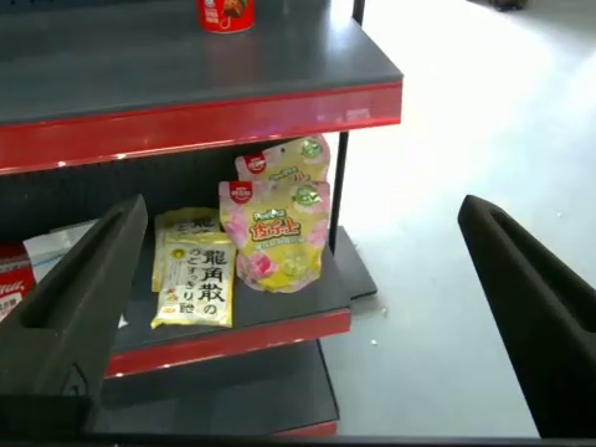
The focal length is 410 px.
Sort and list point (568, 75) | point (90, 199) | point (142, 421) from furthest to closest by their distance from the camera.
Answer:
point (568, 75), point (142, 421), point (90, 199)

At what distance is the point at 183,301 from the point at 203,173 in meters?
0.26

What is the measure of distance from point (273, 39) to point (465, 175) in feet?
5.08

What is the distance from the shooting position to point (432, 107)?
84.57 inches

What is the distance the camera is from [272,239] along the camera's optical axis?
66.7cm

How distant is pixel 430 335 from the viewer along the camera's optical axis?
1.28 metres

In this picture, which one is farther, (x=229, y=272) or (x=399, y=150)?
(x=399, y=150)

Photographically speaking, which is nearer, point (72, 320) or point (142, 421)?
point (72, 320)

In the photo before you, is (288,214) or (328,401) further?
(328,401)

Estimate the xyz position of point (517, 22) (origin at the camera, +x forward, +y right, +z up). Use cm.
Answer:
(294.2, 151.2, 139.0)

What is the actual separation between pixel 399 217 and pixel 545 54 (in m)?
1.84

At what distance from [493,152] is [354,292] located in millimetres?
1081

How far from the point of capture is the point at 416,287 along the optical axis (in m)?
1.40

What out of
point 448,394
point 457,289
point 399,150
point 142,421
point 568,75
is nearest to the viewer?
point 142,421

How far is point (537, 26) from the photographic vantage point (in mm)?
2909

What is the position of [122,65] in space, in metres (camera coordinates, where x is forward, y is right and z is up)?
(0.407, -0.179, 0.162)

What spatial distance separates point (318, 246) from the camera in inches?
27.47

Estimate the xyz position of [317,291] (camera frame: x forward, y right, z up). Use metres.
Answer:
(0.746, 0.035, -0.122)

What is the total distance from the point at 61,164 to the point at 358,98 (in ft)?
0.91

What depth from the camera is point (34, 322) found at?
76mm

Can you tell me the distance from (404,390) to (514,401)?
30.3 centimetres

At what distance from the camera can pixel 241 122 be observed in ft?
1.22

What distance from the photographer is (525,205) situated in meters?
1.72
